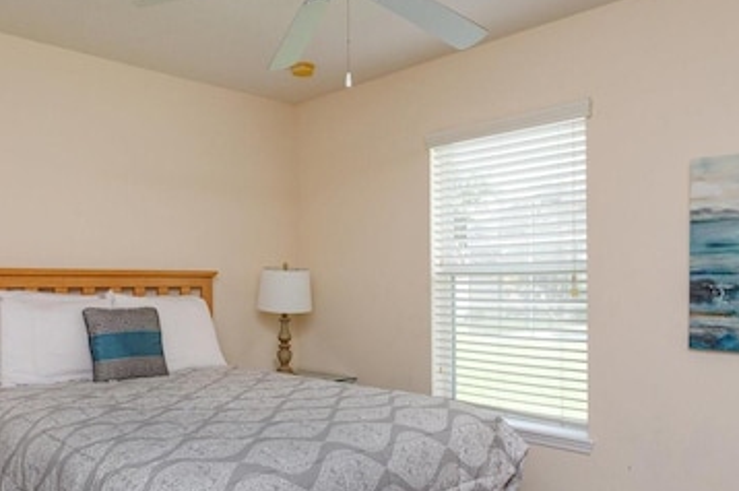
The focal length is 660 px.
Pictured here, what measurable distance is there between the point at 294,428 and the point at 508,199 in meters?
1.90

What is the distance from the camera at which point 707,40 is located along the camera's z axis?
114 inches

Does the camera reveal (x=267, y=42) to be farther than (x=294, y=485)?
Yes

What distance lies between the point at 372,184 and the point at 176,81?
4.38ft

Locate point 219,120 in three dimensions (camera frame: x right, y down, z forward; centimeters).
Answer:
(-96, -78, 426)

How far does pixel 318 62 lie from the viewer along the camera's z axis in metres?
3.84

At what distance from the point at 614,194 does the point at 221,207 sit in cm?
234

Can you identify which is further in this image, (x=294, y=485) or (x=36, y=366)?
(x=36, y=366)

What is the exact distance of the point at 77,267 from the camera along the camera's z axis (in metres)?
3.48

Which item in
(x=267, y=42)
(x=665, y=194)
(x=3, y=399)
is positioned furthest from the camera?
(x=267, y=42)

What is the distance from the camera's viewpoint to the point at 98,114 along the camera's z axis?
364 centimetres

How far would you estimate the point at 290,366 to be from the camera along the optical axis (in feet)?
14.4

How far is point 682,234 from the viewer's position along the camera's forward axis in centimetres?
290

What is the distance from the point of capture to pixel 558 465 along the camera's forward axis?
323 centimetres

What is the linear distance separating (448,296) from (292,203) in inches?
57.7

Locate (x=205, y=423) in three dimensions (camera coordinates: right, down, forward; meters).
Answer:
(-0.55, 0.60, 2.14)

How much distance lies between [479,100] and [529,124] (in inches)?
13.6

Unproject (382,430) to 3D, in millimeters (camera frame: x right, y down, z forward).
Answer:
(43, 625, 2186)

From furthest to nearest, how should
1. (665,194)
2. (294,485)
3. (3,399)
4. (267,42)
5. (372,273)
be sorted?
(372,273), (267,42), (665,194), (3,399), (294,485)

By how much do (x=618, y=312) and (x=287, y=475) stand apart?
1.92 m

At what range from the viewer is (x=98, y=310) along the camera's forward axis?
305 centimetres

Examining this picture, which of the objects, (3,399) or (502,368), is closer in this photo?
(3,399)

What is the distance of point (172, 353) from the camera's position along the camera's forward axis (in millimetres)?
3325
